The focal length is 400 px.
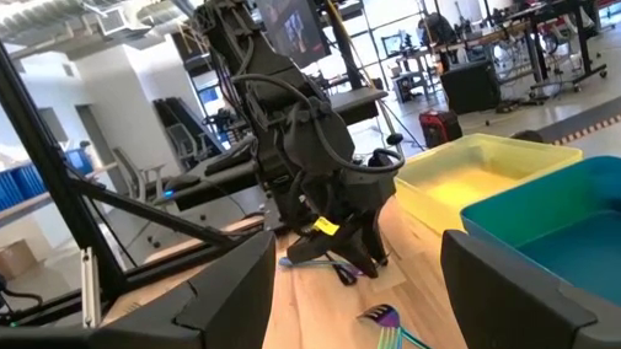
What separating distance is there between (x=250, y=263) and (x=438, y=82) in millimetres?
5075

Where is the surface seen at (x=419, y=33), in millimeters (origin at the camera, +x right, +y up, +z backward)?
(1344, 1721, -4818)

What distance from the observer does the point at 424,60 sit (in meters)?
4.808

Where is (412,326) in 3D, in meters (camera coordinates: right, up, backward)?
(0.101, -0.149, -0.385)

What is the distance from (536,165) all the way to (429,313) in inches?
11.90

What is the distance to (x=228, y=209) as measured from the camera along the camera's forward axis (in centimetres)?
127.0

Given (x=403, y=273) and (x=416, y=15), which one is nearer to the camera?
(x=403, y=273)

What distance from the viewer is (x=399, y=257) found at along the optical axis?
1.712ft

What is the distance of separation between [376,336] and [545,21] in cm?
436.5

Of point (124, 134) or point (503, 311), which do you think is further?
point (124, 134)

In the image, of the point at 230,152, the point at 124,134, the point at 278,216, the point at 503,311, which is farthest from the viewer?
the point at 124,134

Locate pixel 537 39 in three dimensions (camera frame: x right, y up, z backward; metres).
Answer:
(2.319, 1.370, -3.941)

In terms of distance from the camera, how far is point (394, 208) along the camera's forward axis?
0.683 m

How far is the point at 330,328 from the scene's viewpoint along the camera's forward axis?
429 mm

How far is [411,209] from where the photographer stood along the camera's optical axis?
61.5cm

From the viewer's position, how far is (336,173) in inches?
18.01

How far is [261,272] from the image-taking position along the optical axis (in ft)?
0.287

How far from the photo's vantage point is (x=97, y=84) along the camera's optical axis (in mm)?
5155

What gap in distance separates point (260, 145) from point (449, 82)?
419.7cm

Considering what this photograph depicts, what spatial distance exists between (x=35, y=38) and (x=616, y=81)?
6.074m

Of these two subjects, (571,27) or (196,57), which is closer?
(571,27)

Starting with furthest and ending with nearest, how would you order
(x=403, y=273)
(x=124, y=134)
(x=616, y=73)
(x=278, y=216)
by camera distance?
(x=124, y=134)
(x=616, y=73)
(x=278, y=216)
(x=403, y=273)

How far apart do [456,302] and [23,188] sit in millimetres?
2807
